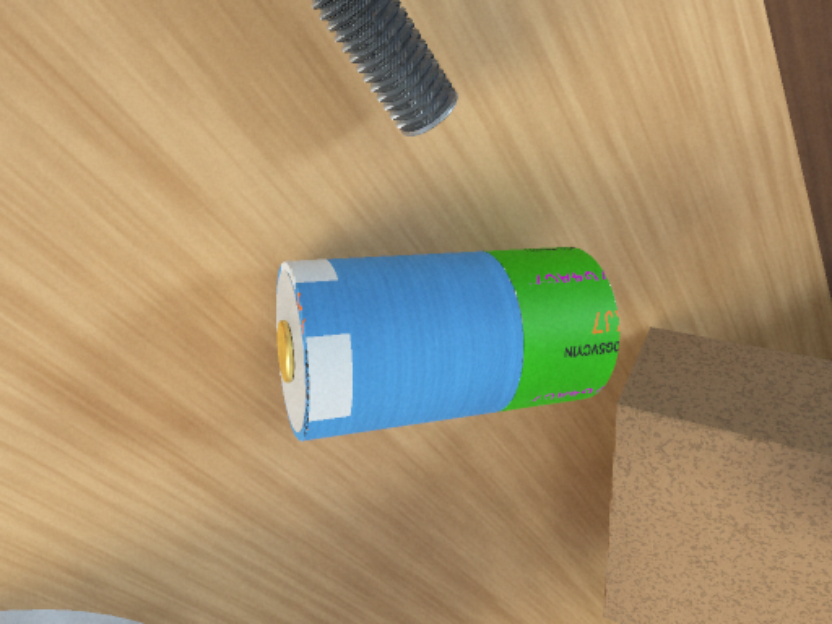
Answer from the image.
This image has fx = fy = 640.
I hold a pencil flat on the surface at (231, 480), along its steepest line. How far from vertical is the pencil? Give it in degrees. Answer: 90
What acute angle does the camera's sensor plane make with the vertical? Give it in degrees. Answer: 54
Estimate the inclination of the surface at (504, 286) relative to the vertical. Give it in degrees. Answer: 29
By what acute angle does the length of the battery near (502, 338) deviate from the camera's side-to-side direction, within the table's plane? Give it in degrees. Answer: 6
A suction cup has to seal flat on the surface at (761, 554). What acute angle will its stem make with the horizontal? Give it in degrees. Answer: 40
